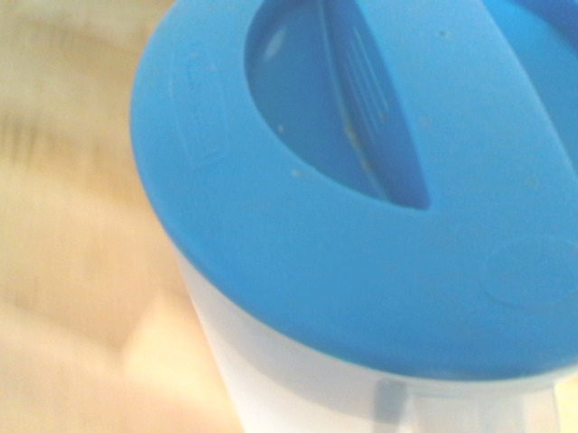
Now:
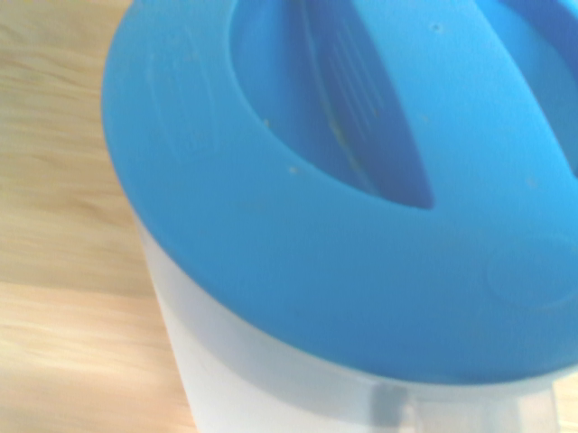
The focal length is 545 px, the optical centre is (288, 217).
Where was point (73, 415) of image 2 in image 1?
out of view
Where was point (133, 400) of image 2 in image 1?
out of view
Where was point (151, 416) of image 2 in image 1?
out of view
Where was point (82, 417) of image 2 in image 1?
out of view
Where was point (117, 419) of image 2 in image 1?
out of view
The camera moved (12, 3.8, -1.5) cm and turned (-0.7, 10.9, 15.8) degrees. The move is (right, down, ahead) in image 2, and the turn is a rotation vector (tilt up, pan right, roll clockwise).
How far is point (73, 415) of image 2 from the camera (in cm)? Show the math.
Same point in image 1: out of view, so can't triangulate
Depth by eye: about 34.8 cm
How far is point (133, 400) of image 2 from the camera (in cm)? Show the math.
Same point in image 1: out of view, so can't triangulate
Depth by eye: about 35.4 cm
